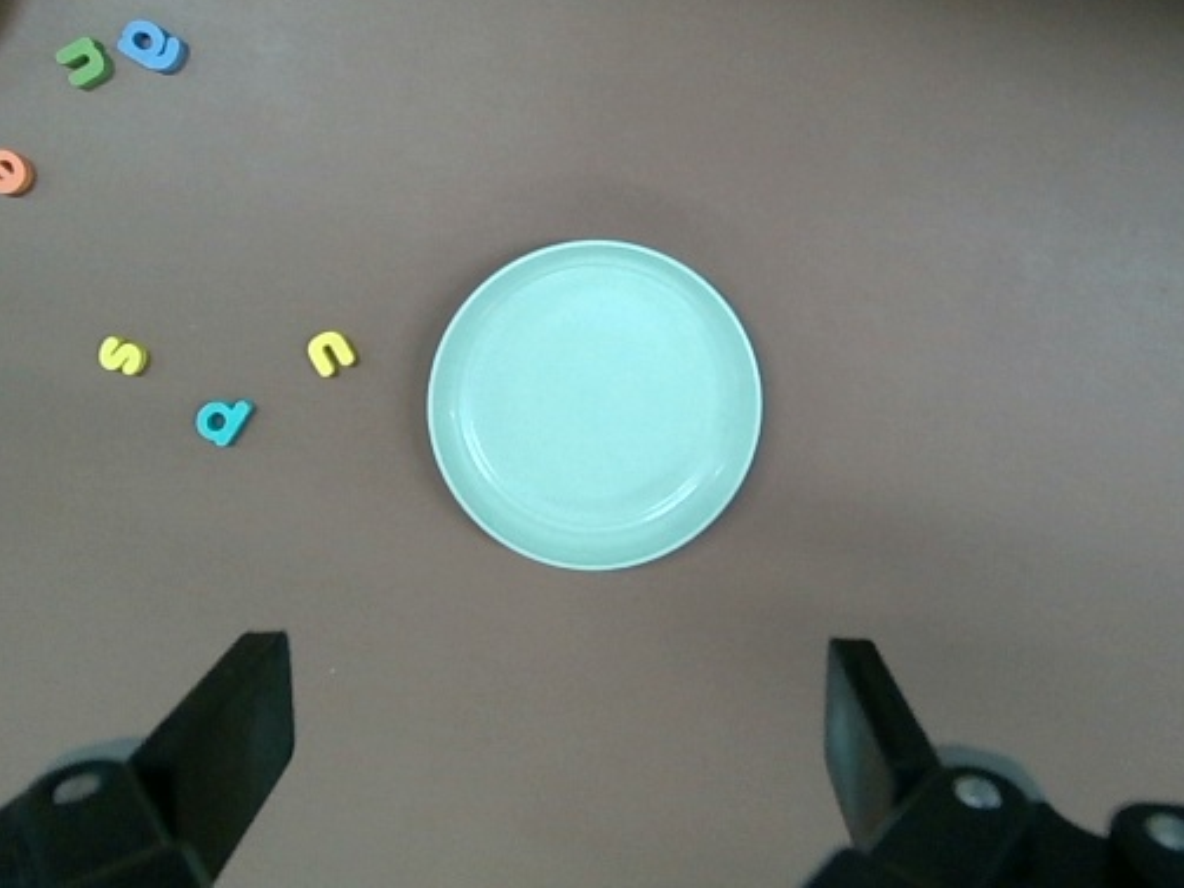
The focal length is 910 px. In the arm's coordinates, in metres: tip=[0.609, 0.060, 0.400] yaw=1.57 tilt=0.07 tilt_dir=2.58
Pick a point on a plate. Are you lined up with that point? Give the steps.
Plate: at (592, 387)
Going straight down, the gripper lands at: (580, 385)
Error right in the image ≈ 0.007 m
Error up in the image ≈ -0.001 m
Image right, in the arm's axes = (cos(yaw), sin(yaw)) = (cos(1.57), sin(1.57)) = (0.001, 1.000)
Image up, in the arm's axes = (-sin(yaw), cos(yaw)) = (-1.000, 0.001)
Move = error right * image right + error up * image up = 0.007 * (0.001, 1.000) + (-0.001) * (-1.000, 0.001) = (0.001, 0.007) m
Target = tip + move = (0.609, 0.060) + (0.001, 0.007) = (0.610, 0.067) m
Distance to move = sqrt(0.001^2 + 0.007^2) = 0.007 m
Lined up (within 0.02 m)? 0.007 < 0.02, so yes
